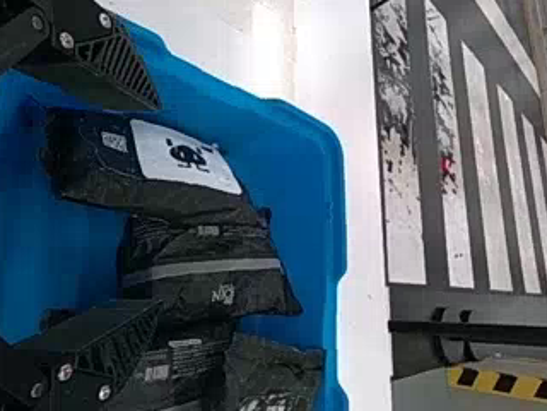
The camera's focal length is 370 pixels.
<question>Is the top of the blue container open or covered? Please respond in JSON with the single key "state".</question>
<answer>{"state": "open"}</answer>
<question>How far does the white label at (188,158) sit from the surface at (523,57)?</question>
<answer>roughly 250.9 inches</answer>
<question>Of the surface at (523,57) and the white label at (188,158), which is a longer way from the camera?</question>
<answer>the surface at (523,57)</answer>
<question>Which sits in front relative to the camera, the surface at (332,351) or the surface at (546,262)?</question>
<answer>the surface at (332,351)</answer>
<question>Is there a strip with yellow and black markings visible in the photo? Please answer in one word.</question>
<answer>Yes</answer>
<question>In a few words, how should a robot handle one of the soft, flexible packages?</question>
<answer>Grip it gently but securely.</answer>
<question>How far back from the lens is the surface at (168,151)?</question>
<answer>roughly 9.5 inches</answer>
